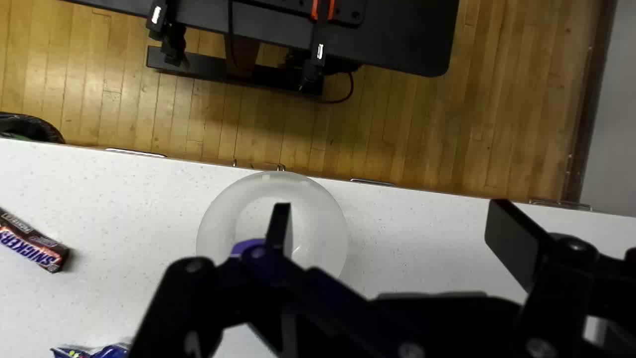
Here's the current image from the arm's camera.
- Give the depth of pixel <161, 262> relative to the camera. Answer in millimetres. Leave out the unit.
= 528
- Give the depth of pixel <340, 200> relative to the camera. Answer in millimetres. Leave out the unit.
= 588
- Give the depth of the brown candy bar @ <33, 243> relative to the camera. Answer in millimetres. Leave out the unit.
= 468
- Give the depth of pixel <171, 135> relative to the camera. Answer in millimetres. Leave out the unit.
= 1361
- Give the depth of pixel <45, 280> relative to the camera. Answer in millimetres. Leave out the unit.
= 494
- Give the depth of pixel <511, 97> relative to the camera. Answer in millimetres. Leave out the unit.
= 1594
